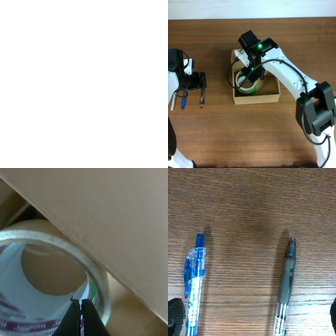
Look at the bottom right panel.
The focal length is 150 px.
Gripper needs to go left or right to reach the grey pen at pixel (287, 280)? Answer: right
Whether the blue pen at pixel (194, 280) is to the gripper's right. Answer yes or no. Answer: no
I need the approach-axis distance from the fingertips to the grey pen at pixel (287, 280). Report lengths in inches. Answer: 1.3 in
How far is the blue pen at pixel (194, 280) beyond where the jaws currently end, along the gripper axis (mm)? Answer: 26 mm
